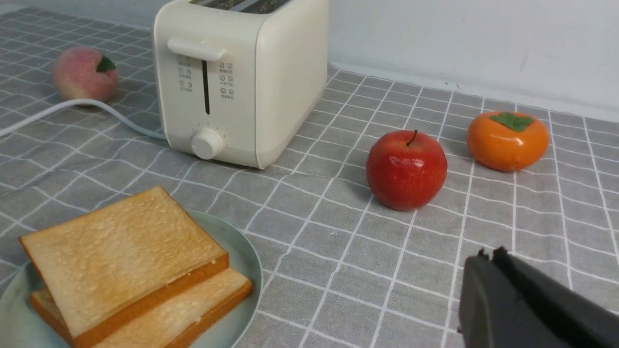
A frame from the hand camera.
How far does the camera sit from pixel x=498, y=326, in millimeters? About 83mm.
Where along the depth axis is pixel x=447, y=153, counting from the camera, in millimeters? It's 557mm away.
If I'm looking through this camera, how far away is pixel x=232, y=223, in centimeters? Its depth is about 42.5cm.
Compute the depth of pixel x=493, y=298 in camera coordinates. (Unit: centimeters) Around 9.0cm.
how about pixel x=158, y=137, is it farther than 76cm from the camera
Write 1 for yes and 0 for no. 0
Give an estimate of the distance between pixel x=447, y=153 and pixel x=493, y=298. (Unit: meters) I'd say 0.488m.
